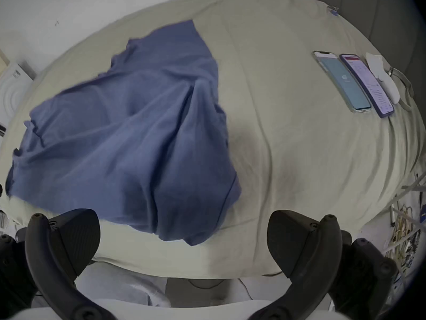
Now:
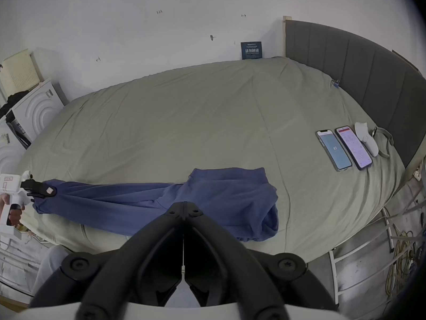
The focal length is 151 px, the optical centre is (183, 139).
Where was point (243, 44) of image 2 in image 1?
out of view
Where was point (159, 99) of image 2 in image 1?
[107, 42]
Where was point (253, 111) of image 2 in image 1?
[216, 28]
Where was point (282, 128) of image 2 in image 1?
[259, 44]
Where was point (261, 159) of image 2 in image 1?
[219, 85]
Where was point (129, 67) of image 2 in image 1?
[89, 21]
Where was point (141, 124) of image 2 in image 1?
[81, 72]
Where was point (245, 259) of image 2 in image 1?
on the gripper
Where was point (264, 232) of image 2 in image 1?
[205, 228]
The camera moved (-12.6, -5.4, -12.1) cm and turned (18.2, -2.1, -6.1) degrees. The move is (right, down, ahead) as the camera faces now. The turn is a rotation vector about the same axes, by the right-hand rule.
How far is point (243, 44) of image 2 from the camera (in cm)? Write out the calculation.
Same point in image 1: out of view, so can't triangulate
Estimated depth ≈ 96.9 cm
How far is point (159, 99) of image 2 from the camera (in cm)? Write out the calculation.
Same point in image 1: (107, 42)
Lens distortion: too large to triangulate
Estimated depth ≈ 67.8 cm
